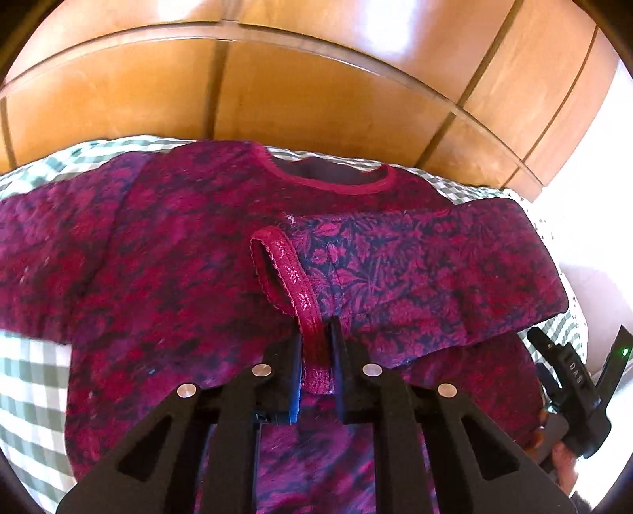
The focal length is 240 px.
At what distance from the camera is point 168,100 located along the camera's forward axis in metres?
0.211

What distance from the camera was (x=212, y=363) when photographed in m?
0.112

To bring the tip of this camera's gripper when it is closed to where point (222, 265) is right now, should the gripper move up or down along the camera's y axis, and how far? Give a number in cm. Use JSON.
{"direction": "up", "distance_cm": 3.6}

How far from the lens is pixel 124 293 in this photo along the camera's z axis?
113mm

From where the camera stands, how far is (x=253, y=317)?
0.134 m

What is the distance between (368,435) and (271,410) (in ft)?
0.281

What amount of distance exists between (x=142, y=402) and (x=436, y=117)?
1.668 ft

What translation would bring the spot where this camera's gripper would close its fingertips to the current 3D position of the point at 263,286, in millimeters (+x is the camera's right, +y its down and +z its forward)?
(-30, -24, 6)

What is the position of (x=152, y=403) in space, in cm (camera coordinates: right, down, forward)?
(-8.0, 6.7, 8.8)

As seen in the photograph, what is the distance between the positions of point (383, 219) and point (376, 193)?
8.6cm

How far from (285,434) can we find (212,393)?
0.058 m

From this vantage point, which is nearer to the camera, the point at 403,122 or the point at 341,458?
the point at 341,458

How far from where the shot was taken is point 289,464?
0.095m

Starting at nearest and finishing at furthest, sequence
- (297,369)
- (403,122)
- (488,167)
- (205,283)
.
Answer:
(297,369) → (205,283) → (403,122) → (488,167)

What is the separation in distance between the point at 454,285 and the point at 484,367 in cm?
8.5

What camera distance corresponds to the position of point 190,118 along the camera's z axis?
0.806 feet

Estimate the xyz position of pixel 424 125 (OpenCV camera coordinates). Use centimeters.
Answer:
(18.8, -24.7, 34.8)

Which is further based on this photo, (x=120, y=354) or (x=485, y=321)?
(x=485, y=321)

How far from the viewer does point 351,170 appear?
0.855 feet

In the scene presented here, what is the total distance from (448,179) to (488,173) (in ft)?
0.510

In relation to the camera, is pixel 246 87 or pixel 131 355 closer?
pixel 131 355

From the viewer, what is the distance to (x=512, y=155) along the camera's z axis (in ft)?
1.479

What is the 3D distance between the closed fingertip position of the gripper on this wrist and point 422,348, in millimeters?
68

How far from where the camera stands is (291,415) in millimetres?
65

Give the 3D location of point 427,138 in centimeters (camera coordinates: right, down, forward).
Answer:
(20.5, -23.7, 37.6)

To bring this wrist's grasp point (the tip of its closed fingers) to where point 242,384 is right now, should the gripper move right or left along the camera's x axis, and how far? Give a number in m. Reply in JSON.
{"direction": "left", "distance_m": 0.023}

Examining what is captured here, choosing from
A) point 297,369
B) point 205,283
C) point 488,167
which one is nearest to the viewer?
point 297,369
